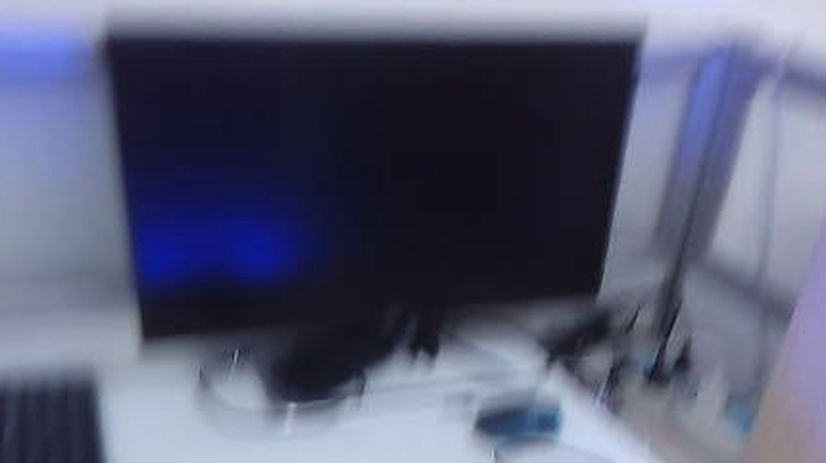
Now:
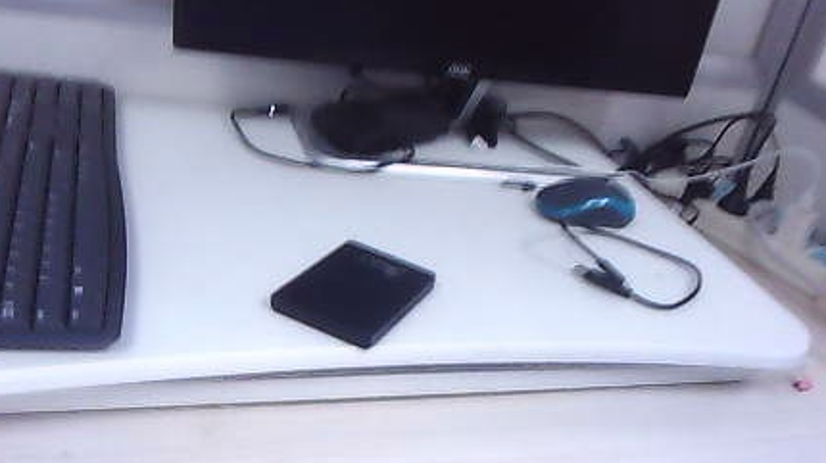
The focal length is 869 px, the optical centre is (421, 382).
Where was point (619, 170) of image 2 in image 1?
[550, 360]
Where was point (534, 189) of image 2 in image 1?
[475, 403]
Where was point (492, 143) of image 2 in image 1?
[434, 352]
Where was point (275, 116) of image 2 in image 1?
[239, 361]
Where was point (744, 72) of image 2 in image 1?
[651, 243]
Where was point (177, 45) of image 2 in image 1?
[147, 335]
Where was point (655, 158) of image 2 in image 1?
[584, 332]
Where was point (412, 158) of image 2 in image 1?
[364, 388]
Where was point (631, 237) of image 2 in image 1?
[563, 441]
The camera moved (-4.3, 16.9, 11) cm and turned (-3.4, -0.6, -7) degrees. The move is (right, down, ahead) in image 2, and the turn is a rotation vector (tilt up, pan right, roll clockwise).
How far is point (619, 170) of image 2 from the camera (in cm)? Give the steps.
In image 1: (550, 360)
Lens distortion: small
With the camera's turn undone = (550, 360) rotated by (3.4, 0.6, 7) degrees = (565, 325)
Shift in y = 325 - 170 = 155 px
Pixels from centre = 325 - 382 = -57 px
Depth = (focal length * move down - pixels from centre * move ahead) / shift = (869 * 16.9 - (-57) * 11) / 155 = (14686.1 - (-627)) / 155 = 15313.1 / 155 = 98.8 cm
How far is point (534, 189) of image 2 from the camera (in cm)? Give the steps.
In image 1: (475, 403)
Lens distortion: small
With the camera's turn undone = (475, 403) rotated by (3.4, 0.6, 7) degrees = (484, 359)
Shift in y = 359 - 189 = 170 px
Pixels from centre = 359 - 382 = -23 px
Depth = (focal length * move down - pixels from centre * move ahead) / shift = (869 * 16.9 - (-23) * 11) / 170 = (14686.1 - (-253)) / 170 = 14939.1 / 170 = 87.9 cm
